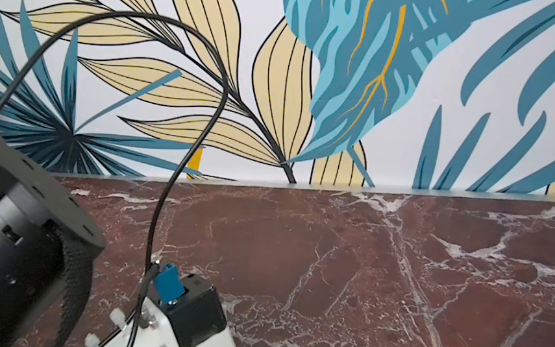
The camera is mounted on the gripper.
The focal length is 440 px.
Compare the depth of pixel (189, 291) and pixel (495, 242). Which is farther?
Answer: Pixel (495, 242).
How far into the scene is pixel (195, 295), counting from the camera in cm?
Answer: 23 cm.
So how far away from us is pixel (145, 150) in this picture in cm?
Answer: 67 cm.
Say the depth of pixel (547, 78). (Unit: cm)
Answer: 53 cm.
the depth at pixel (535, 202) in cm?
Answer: 55 cm.
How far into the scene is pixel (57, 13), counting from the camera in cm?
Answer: 59 cm.
